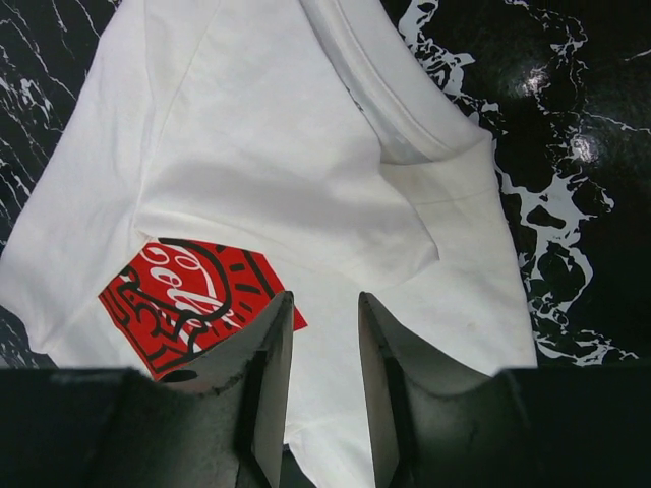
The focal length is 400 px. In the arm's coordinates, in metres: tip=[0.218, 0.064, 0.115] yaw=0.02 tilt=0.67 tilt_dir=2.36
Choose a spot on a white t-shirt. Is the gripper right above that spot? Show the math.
White t-shirt: at (218, 139)
Where the gripper would land: (393, 237)
Error right in the image ≈ -0.142 m
Error up in the image ≈ 0.038 m
Image right, in the arm's axes = (cos(yaw), sin(yaw)) = (cos(0.02), sin(0.02)) = (1.000, 0.020)
Image up, in the arm's axes = (-sin(yaw), cos(yaw)) = (-0.020, 1.000)
Move = error right × image right + error up × image up = -0.142 × (1.000, 0.020) + 0.038 × (-0.020, 1.000) = (-0.143, 0.035) m
New position = tip + move = (0.218, 0.064) + (-0.143, 0.035) = (0.075, 0.099) m
Length of the move = √((-0.143)² + 0.035²) = 0.147 m
Lined up (within 0.02 m)? 0.147 ≥ 0.02, so no
